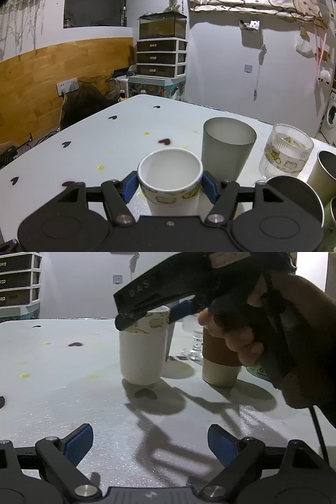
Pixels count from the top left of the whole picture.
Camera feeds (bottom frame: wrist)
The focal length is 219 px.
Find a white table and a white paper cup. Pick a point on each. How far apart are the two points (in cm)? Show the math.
White table: pixel (34, 397), depth ≈ 24.6 cm
White paper cup: pixel (143, 350), depth ≈ 26.9 cm
Difference in the image plane ≈ 14.8 cm
Depth difference = 26.9 − 24.6 = 2.3 cm
Straight-line distance = √(difference in the image plane² + depth difference²) = √(14.8² + 2.3²) = 15.0 cm
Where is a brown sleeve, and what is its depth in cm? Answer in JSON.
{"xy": [218, 351], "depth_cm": 29.3}
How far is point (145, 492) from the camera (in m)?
0.060
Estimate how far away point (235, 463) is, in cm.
7.7
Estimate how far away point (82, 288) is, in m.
1.171
